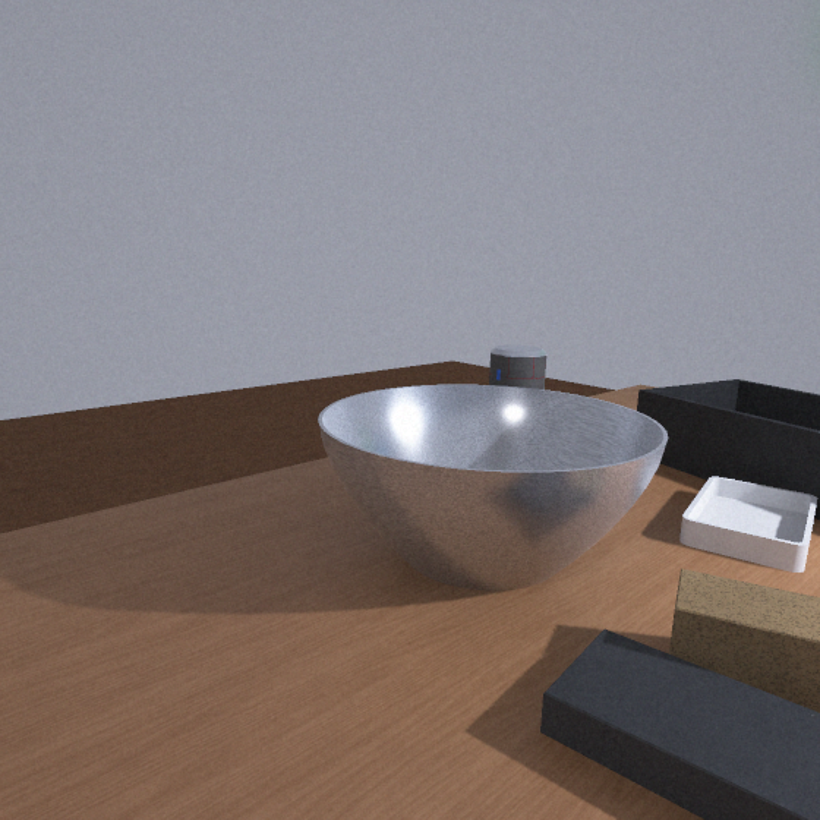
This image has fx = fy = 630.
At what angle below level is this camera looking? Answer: 13°
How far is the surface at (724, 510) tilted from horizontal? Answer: 0°
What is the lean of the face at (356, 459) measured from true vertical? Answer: 10°
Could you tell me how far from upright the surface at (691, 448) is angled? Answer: 0°
